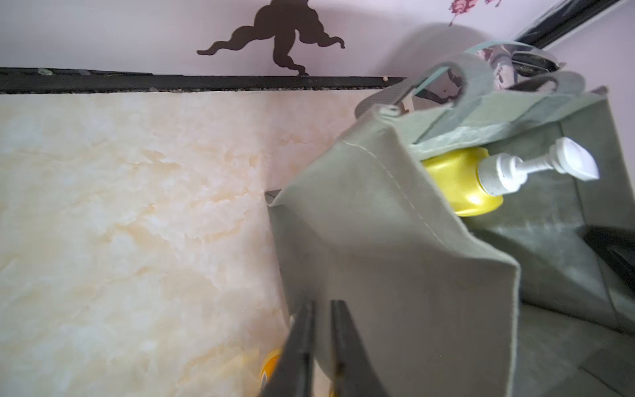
Is a left pan the correct fix for the big yellow bottle at column 473, row 177 being off-centre? no
Sliding the white pump at column 503, row 171 straight sideways out of the frame, which way is the shorter trip, right or left? right
